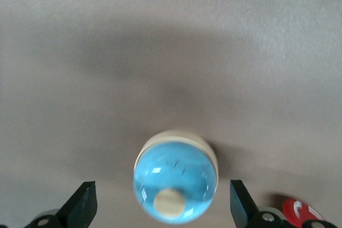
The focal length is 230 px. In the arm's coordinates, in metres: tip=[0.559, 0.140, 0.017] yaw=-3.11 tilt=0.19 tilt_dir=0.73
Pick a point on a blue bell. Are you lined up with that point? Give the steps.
Blue bell: pixel (176, 181)
Where the gripper would land: (163, 184)
Error right in the image ~ 0.013 m
Error up in the image ~ 0.017 m
Image right, in the arm's axes = (cos(yaw), sin(yaw)) = (cos(-3.11), sin(-3.11)) = (-1.000, -0.032)
Image up, in the arm's axes = (-sin(yaw), cos(yaw)) = (0.032, -1.000)
Move = error right * image right + error up * image up = 0.013 * (-1.000, -0.032) + 0.017 * (0.032, -1.000) = (-0.012, -0.017) m
Target = tip + move = (0.559, 0.140) + (-0.012, -0.017) = (0.547, 0.123) m
Length of the move = sqrt((-0.012)**2 + (-0.017)**2) = 0.021 m
Lined up (within 0.02 m)? 0.021 >= 0.02, so no
